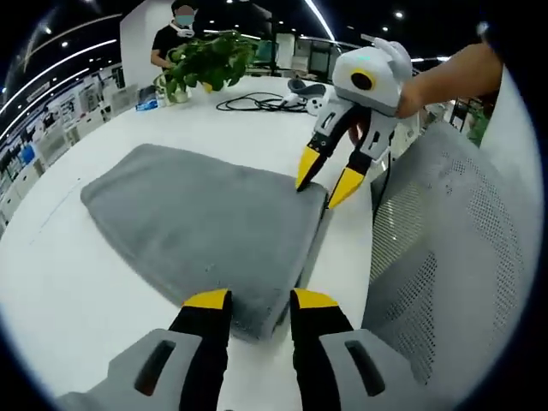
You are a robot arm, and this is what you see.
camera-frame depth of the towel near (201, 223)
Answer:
approx. 18.1 cm
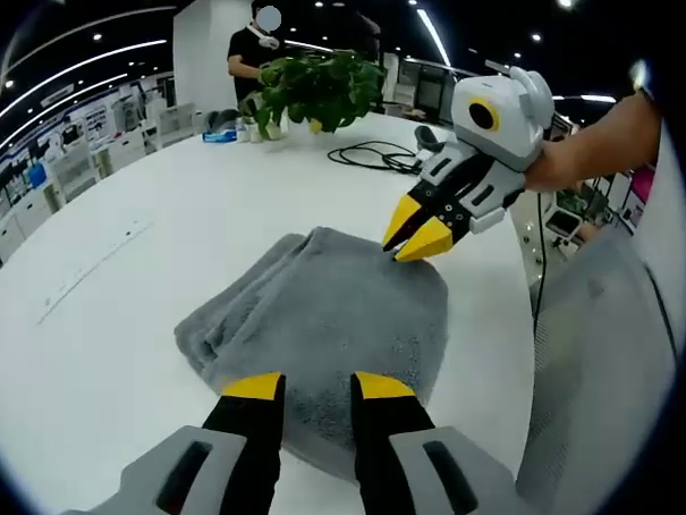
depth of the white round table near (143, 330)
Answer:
approx. 17.2 cm
